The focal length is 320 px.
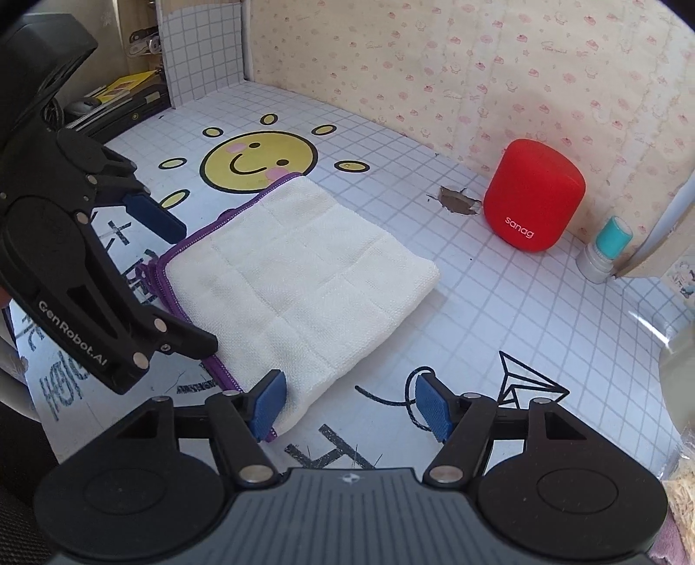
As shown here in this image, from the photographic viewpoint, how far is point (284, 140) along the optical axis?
0.315 m

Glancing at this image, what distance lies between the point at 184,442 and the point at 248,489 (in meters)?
0.112

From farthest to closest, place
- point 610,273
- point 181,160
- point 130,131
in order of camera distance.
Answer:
1. point 130,131
2. point 181,160
3. point 610,273

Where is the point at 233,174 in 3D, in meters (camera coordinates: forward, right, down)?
(0.277, -0.110, -0.120)

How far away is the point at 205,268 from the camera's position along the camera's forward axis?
19.5cm

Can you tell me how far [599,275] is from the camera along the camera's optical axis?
232 mm

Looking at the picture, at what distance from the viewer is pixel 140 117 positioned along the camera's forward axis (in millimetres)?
343

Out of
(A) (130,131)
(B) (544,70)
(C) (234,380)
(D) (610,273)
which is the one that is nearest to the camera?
(C) (234,380)

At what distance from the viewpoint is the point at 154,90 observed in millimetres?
343

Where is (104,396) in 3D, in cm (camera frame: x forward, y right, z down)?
(15.4, -15.4, 5.9)

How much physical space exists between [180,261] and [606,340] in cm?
33.2

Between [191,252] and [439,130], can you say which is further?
[439,130]

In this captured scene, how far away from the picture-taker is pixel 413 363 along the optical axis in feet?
0.619

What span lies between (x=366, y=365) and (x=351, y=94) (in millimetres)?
342

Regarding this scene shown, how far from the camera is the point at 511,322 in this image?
0.690 ft

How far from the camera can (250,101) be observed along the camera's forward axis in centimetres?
37.6

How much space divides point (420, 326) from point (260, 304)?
10.0 centimetres

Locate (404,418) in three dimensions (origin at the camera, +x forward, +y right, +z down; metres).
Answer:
(0.169, 0.030, 0.064)

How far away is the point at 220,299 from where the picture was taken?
184 mm

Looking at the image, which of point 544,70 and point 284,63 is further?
point 284,63

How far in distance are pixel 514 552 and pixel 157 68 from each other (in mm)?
673

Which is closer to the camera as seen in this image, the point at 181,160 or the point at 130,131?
the point at 181,160

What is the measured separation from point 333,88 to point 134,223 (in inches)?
11.74
